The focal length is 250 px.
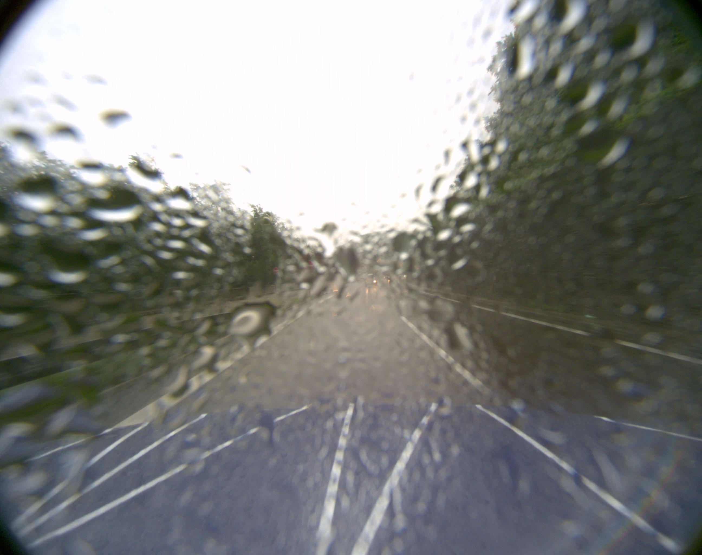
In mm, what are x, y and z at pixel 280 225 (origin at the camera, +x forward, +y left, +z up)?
(51543, 14973, 11445)

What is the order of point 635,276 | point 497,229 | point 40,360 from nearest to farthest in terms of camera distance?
point 40,360
point 635,276
point 497,229

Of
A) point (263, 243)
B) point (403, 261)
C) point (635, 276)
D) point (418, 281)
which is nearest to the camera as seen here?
point (403, 261)

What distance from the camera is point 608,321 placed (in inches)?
274

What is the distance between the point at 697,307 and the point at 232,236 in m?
38.0

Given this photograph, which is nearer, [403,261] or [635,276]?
[403,261]

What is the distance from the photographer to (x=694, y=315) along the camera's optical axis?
17.3 ft

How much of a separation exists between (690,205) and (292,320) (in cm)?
1149

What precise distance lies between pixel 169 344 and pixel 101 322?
952 centimetres

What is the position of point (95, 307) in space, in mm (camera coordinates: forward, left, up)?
(10710, 11160, -1168)

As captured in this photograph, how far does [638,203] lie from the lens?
697 cm

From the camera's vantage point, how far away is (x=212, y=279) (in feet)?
84.3

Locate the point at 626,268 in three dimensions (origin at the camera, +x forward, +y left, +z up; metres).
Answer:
(6.81, -7.57, 0.31)

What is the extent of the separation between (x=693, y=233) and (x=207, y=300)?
22141 mm

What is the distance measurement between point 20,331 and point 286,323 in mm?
8794

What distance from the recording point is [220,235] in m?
38.4

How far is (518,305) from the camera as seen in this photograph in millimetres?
10765

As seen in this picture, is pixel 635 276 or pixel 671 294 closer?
pixel 671 294

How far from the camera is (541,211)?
36.1ft

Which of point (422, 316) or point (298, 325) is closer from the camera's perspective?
point (298, 325)

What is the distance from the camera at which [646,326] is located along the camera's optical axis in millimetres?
6067

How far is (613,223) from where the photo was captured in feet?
24.6

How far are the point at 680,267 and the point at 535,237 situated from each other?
5.60 meters
